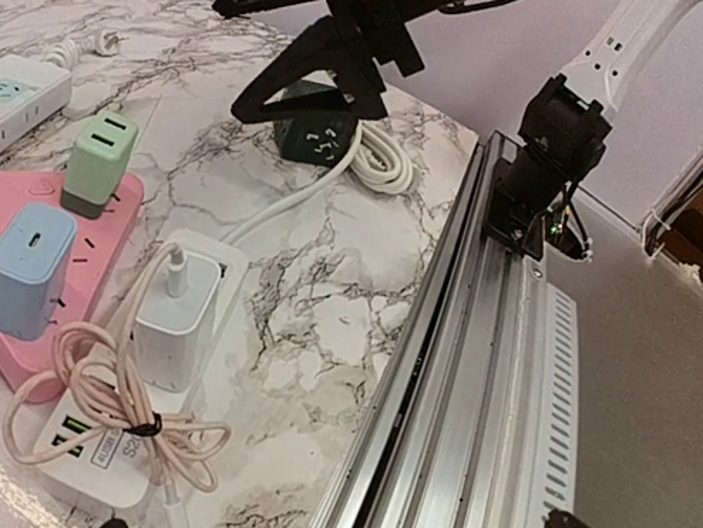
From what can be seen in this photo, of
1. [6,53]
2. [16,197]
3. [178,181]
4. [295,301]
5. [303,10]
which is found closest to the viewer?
[16,197]

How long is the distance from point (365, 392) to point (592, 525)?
18.2cm

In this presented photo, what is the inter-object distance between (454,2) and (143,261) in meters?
0.23

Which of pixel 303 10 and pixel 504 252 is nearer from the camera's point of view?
pixel 504 252

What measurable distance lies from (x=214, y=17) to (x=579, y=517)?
730mm

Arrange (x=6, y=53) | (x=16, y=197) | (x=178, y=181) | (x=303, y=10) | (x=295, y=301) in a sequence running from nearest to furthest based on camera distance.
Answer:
(x=16, y=197) < (x=295, y=301) < (x=178, y=181) < (x=6, y=53) < (x=303, y=10)

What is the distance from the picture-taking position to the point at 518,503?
25.2 cm

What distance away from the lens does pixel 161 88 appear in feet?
1.40

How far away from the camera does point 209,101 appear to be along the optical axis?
44.0 centimetres

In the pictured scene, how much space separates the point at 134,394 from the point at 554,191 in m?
0.46

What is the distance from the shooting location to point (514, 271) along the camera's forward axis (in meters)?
0.43

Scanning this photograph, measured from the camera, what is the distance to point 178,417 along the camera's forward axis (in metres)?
0.18

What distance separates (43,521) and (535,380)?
32.5 centimetres

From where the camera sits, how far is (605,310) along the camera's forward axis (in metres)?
0.46

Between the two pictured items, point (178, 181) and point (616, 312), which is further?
point (616, 312)

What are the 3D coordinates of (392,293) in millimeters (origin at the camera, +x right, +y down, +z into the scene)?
(29, 21, 341)

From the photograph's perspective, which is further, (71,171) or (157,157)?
(157,157)

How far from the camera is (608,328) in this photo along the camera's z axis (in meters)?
0.43

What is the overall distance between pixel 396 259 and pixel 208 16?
1.664 ft

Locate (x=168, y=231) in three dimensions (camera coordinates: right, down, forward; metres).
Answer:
(-0.119, -0.023, 0.299)

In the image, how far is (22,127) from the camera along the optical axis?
298 millimetres

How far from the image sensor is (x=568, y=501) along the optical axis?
10.46 inches

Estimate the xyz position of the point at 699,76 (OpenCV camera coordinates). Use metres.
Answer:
(0.502, -0.280, 0.538)
